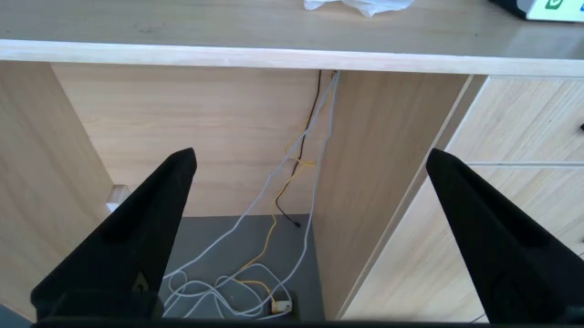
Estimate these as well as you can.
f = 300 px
Q: How far do you reckon pixel 391,26 is from pixel 247,284?
a) 1881mm b) 674mm c) 1336mm d) 949mm
A: d) 949mm
Q: How far do you reckon pixel 353,178 is from pixel 232,42?
a) 2150mm b) 1034mm c) 497mm d) 239mm
A: c) 497mm
Q: How far do you reckon pixel 437,33 is from pixel 404,47?
a) 28mm b) 58mm
A: b) 58mm
Q: depth from camera for pixel 247,284
a) 7238mm b) 3814mm c) 1059mm d) 2010mm
A: c) 1059mm
